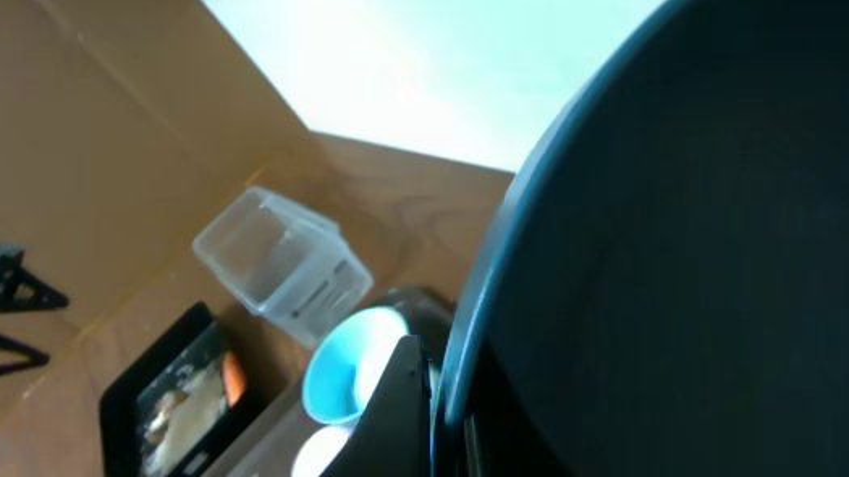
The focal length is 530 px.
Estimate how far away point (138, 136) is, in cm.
102.2
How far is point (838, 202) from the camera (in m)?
0.143
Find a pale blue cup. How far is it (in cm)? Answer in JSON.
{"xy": [353, 353], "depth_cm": 53.5}
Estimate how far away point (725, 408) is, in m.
0.135
